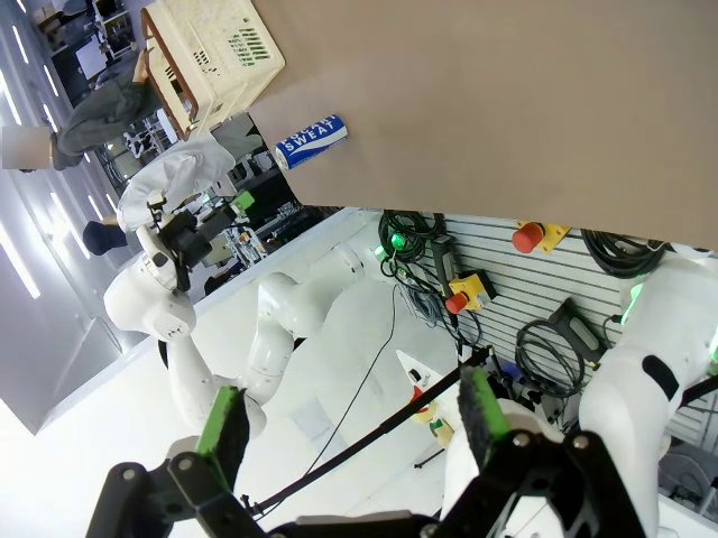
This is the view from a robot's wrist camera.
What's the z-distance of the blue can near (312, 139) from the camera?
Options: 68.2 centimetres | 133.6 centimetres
68.2 centimetres
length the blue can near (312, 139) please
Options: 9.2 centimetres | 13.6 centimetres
13.6 centimetres
